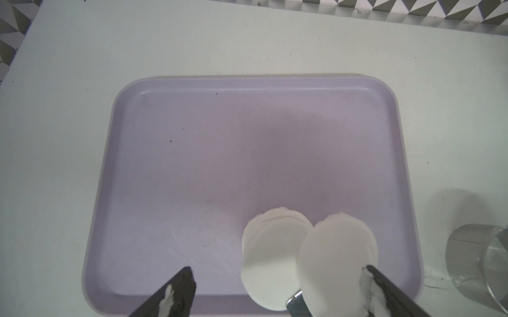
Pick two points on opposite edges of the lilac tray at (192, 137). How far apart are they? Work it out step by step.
Real size ≈ 33.8 cm
Edge pixels: (96, 197), (410, 192)
Size in the image = sqrt((410 - 96)^2 + (197 - 192)^2) = 314 px
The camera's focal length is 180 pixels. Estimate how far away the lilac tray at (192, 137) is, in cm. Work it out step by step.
Distance = focal length * real size / size in the image = 180 * 33.8 / 314 = 19.4 cm
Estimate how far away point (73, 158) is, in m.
0.210
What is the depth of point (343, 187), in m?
0.195
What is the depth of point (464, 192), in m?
0.193
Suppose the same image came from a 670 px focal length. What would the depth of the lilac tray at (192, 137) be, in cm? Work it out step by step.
Distance = focal length * real size / size in the image = 670 * 33.8 / 314 = 72.1 cm
